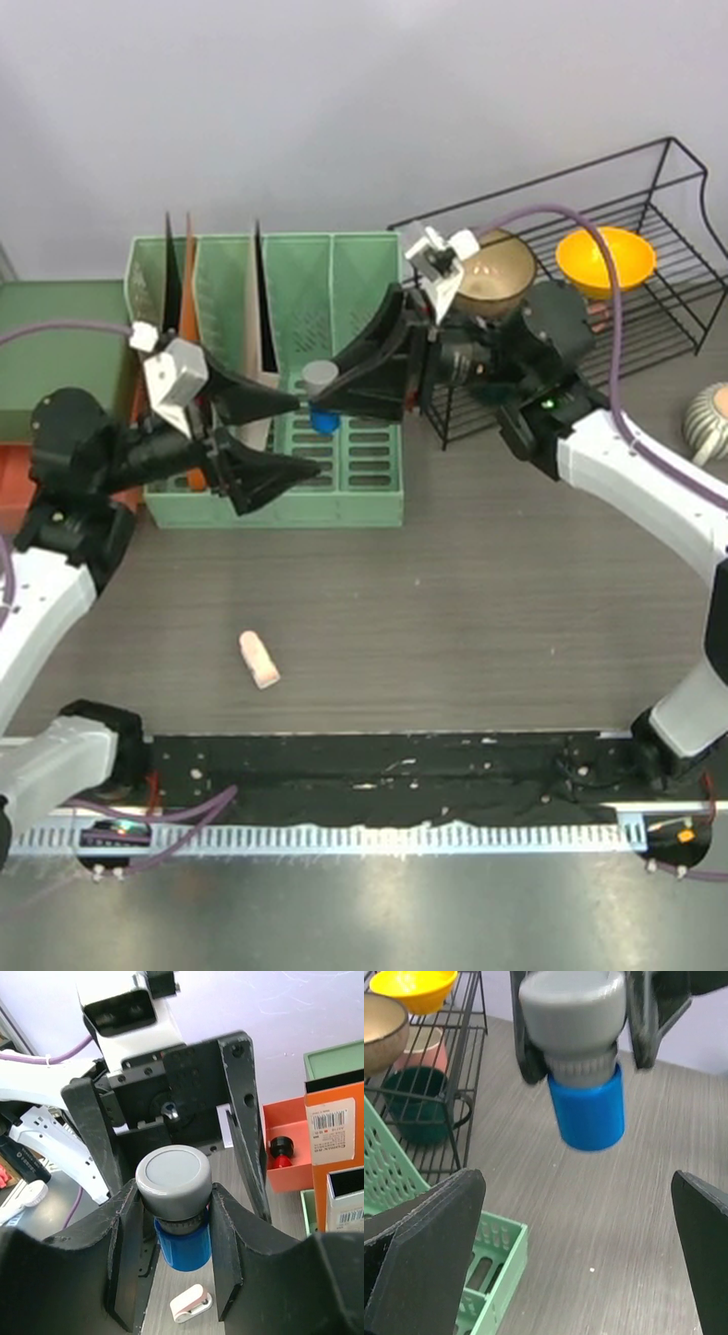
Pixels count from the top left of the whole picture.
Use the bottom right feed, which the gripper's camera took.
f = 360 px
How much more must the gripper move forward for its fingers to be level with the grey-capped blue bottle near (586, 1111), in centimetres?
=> Approx. 0.6 centimetres.
